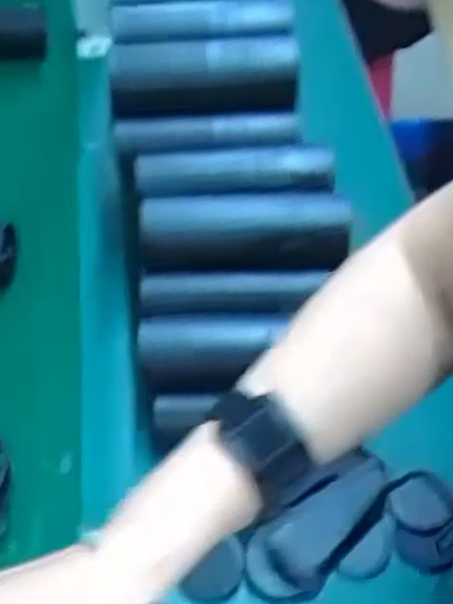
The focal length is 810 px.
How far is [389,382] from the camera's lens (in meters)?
0.41

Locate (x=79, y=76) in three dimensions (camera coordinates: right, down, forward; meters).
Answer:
(-0.191, -0.293, 1.071)

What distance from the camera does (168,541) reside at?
0.37 metres

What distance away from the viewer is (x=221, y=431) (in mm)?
379

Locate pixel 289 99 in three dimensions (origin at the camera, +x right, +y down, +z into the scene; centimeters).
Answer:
(5.7, -18.3, 73.8)

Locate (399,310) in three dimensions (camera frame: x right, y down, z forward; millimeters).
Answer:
(87, 4, 403)

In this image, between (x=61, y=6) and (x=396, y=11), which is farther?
(x=396, y=11)

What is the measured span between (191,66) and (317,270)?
20.9 centimetres

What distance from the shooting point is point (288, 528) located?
366 mm

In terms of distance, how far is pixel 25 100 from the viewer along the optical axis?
3.591 ft

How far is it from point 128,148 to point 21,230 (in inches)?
25.07

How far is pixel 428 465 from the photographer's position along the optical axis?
0.70m

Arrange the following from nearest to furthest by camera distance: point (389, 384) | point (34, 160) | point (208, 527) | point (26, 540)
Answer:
point (208, 527), point (389, 384), point (26, 540), point (34, 160)

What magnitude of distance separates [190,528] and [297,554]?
0.164 ft

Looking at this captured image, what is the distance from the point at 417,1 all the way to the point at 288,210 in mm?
1149

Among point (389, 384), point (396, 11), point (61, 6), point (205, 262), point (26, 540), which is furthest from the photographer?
point (396, 11)

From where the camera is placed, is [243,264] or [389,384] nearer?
[389,384]

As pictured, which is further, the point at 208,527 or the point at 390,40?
the point at 390,40

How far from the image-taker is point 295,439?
15.08 inches

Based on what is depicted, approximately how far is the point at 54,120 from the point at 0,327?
422 millimetres

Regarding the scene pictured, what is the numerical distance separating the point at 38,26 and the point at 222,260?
530 mm

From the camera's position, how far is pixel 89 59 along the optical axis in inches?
41.39

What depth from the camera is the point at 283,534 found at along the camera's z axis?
0.36 metres
